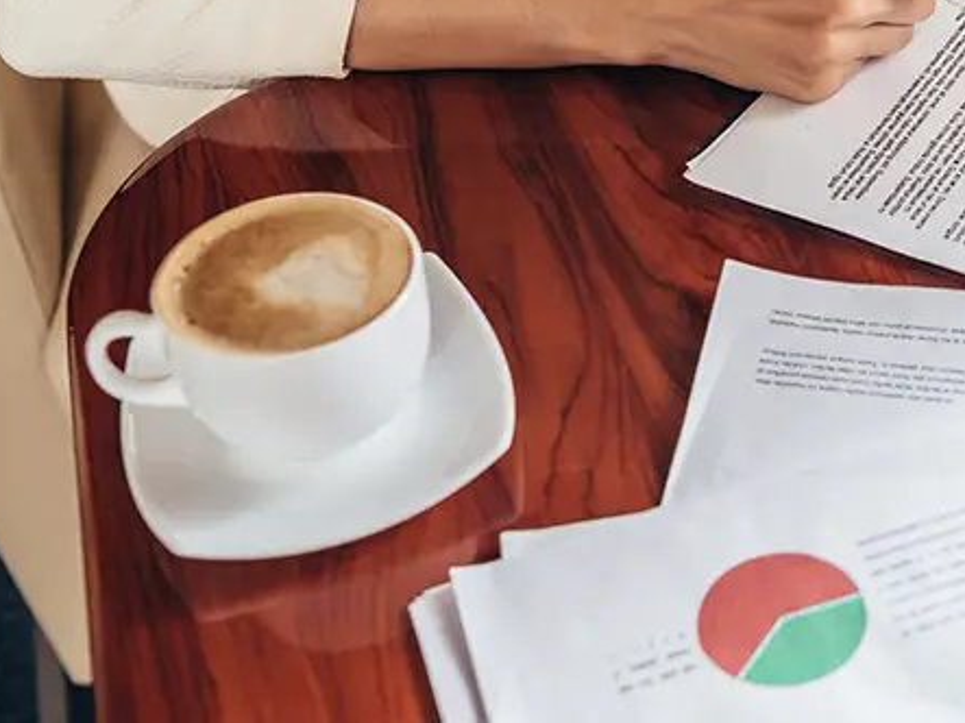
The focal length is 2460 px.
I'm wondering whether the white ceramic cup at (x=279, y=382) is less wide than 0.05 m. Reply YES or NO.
NO
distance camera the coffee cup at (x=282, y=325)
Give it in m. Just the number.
0.813
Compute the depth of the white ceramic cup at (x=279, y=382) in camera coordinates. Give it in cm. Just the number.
79.9
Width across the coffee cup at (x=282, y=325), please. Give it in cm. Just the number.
8.7
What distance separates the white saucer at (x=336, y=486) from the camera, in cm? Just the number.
84.0
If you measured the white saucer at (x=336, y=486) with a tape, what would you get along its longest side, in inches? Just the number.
5.3
